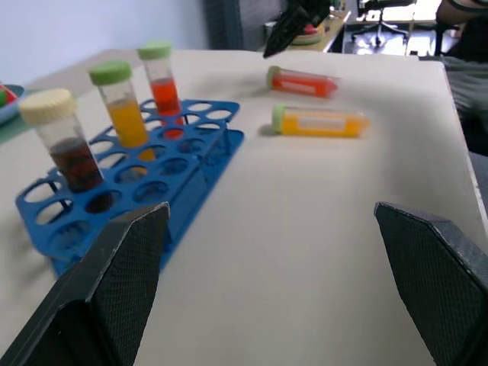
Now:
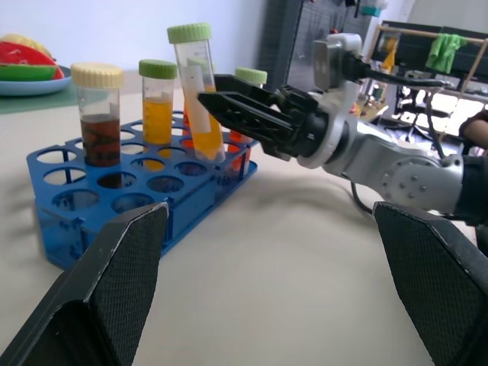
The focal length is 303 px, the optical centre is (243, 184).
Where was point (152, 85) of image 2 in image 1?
[110, 91]
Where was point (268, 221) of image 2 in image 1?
[267, 185]
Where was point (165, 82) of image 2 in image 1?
[122, 84]
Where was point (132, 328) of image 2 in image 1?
on the gripper
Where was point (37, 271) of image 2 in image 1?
hidden
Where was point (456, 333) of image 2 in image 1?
on the gripper
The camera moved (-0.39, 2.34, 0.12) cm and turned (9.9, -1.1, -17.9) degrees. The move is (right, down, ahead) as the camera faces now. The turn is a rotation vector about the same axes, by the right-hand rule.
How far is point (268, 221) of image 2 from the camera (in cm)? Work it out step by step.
In image 1: (267, 185)
Lens distortion: small
With the camera's turn undone = (267, 185) rotated by (-9.9, 1.1, 17.9) degrees = (264, 246)
Shift in y = 246 - 221 = 25 px
Pixels from centre = 246 - 184 = 62 px
Depth = (focal length × move down - pixels from centre × move ahead) / shift = (303 × 2.34 - 62 × 0.12) / 25 = (709.02 - 7.44) / 25 = 701.58 / 25 = 28.1 cm
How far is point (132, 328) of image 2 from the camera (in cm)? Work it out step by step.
In image 1: it moves with the camera, so can't triangulate
Depth by eye ≈ 7.2 cm
